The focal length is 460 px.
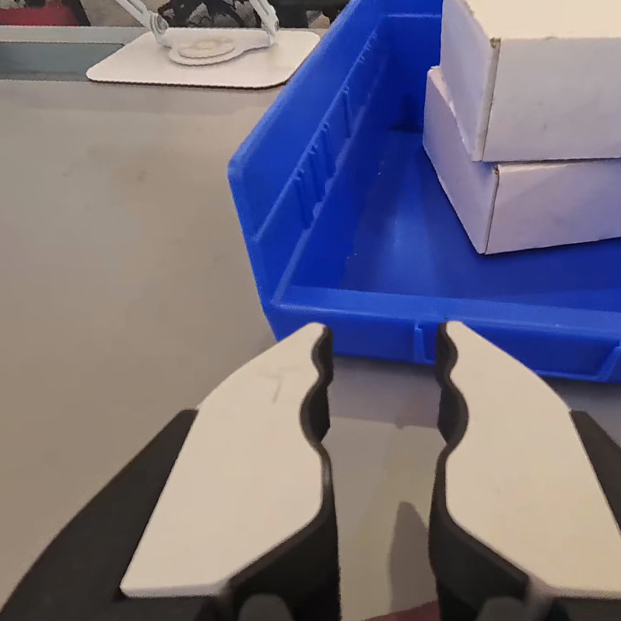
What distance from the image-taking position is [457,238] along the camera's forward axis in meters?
0.289

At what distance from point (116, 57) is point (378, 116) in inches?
15.50

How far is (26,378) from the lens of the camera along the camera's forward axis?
0.258 meters

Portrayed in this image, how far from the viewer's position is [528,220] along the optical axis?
247mm

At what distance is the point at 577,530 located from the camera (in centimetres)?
6.0

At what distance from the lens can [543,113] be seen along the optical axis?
209mm

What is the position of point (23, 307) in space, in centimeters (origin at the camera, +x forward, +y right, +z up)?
(30.1, -16.0, -0.1)

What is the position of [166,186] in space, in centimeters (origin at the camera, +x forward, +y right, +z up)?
(38.5, -10.2, 9.0)

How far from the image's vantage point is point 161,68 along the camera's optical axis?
0.561 meters

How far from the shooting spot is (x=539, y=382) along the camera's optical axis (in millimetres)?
92

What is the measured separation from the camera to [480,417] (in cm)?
8.5

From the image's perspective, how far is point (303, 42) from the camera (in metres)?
0.582

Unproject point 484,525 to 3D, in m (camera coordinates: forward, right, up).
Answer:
(0.063, 0.027, -0.033)
